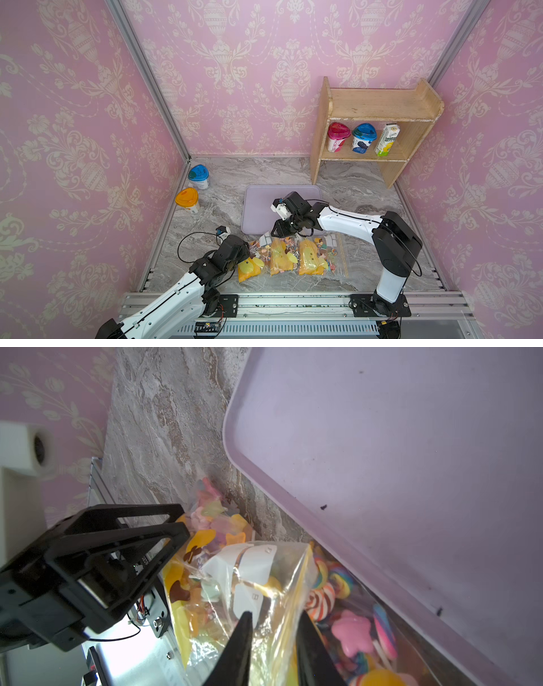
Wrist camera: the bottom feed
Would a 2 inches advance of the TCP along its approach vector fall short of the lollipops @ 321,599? no
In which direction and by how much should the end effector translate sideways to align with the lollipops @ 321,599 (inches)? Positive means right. 1.3
